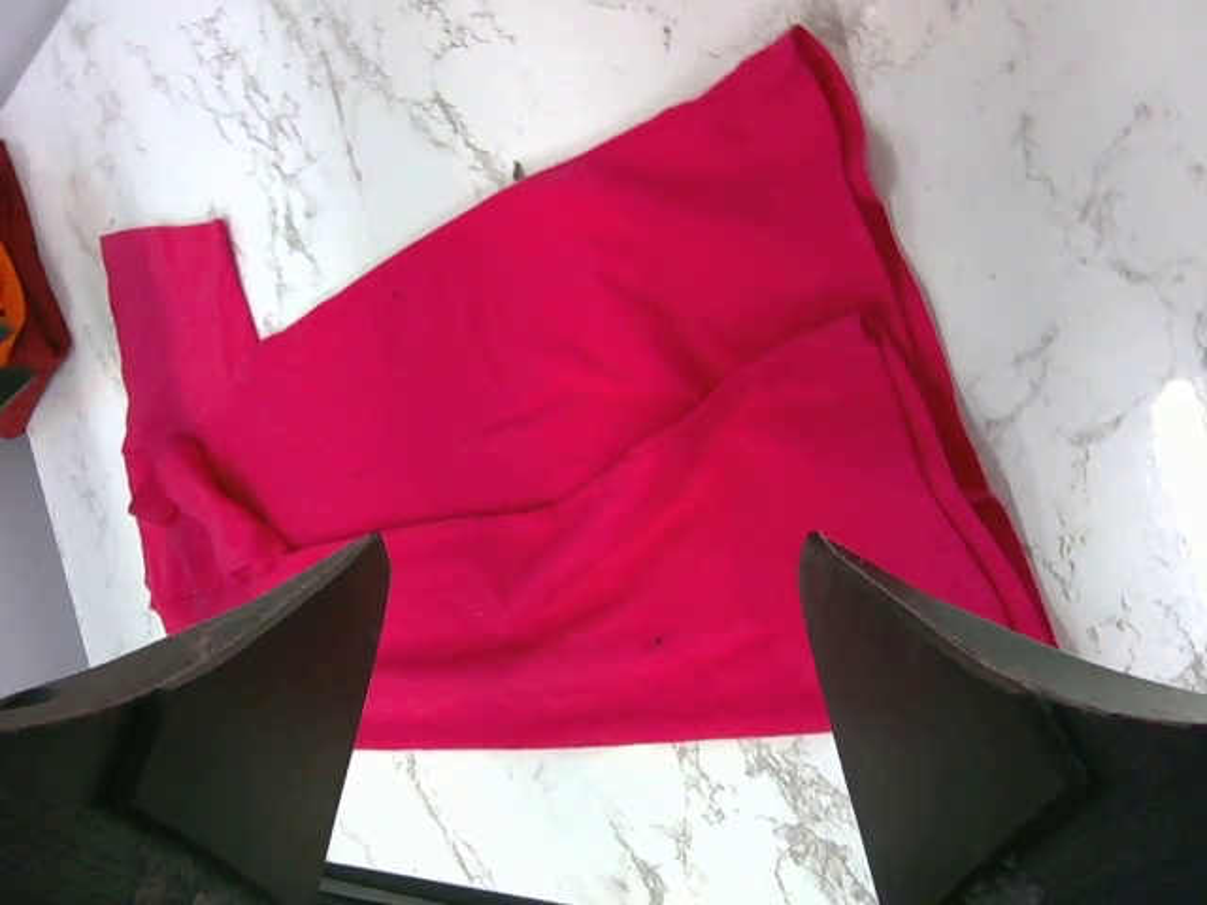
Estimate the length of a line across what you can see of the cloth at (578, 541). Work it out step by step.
True size ≈ 27.7 cm
Endpoints: (478, 206), (638, 740)
Size in the image = sqrt((638 - 478)^2 + (740 - 206)^2) = 557 px
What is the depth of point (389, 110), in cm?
40.0
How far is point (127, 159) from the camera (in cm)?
56.5
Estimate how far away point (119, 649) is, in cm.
70.8
